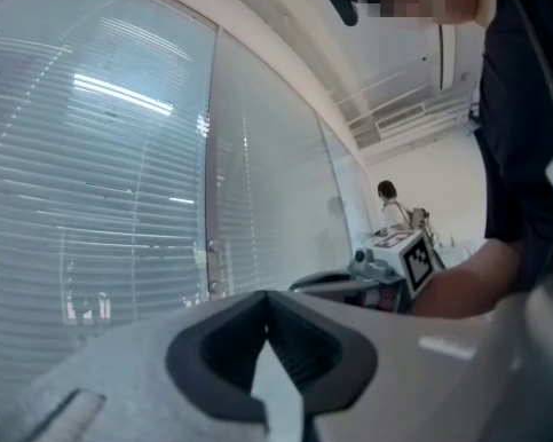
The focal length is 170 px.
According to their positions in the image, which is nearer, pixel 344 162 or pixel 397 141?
pixel 344 162

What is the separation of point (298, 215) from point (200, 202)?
43.9 cm

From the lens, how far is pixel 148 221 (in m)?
0.298

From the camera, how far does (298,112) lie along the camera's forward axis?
1.008 m

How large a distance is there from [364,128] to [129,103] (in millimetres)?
3319

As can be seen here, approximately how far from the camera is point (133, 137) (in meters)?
0.281

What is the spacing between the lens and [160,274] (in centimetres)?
30.1

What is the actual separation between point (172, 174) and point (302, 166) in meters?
0.665

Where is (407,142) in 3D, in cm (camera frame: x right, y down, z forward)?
(207.2, -117.0, 225.0)

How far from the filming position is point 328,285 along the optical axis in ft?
0.621

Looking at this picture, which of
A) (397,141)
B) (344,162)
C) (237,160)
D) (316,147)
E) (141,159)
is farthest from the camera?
(397,141)

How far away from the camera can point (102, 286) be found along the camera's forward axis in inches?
8.24

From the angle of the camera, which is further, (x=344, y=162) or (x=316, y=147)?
(x=344, y=162)

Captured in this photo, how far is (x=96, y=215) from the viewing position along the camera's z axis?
0.716 ft

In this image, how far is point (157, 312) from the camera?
0.915 feet

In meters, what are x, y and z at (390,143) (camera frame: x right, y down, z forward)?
(1.837, -1.175, 2.362)

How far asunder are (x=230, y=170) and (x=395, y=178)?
3039 mm

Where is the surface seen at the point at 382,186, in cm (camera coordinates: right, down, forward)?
(106.8, -33.0, 159.4)

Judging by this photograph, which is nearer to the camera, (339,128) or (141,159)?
(141,159)

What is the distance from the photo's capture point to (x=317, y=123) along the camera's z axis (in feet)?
4.139

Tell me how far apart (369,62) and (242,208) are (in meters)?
2.598

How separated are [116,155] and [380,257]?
49.9cm

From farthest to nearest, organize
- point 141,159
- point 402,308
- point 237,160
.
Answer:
point 237,160, point 141,159, point 402,308
